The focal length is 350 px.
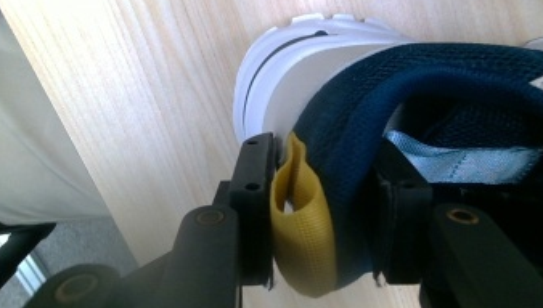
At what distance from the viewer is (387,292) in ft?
0.668

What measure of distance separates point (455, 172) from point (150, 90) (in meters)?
0.143

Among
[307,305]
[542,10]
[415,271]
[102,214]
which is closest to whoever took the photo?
[415,271]

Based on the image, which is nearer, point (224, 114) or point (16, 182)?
point (224, 114)

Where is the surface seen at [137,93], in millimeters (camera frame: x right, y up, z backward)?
(-68, 31, -178)

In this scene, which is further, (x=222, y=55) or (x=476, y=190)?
(x=222, y=55)

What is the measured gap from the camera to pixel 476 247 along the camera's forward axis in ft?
0.195

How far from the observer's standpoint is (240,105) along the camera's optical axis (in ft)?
0.552

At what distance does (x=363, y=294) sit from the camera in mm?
206

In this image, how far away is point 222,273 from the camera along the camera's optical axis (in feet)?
0.188

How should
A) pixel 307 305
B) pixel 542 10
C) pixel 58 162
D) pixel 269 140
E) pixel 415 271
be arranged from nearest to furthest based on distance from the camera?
pixel 415 271
pixel 269 140
pixel 542 10
pixel 307 305
pixel 58 162

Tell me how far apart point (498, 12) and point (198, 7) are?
0.444ft

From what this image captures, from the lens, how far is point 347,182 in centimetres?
8.3

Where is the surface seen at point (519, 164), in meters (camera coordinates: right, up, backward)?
(0.083, -0.004, -0.113)

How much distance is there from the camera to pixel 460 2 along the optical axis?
0.485 ft

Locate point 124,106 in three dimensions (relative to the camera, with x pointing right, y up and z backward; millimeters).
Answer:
(-75, 24, -181)

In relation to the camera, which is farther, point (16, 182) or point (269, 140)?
point (16, 182)

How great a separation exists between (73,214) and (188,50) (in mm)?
221

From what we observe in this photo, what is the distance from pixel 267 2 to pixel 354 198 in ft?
0.365

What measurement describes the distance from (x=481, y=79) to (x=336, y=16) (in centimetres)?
8.5

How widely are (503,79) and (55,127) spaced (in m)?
0.295

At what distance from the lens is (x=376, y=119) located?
8.5cm

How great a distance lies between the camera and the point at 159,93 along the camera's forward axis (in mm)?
178
